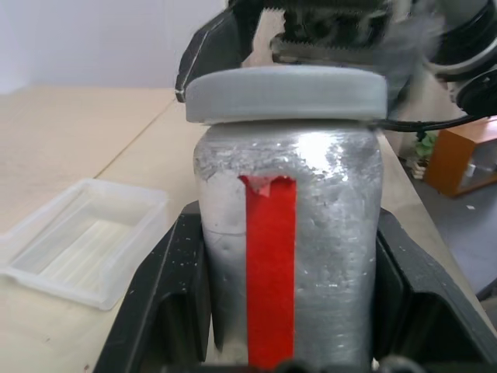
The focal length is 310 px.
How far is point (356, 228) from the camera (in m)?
0.06
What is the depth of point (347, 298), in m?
0.06
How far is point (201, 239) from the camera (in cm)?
7.2
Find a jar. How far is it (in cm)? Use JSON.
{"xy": [283, 257], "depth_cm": 5.9}
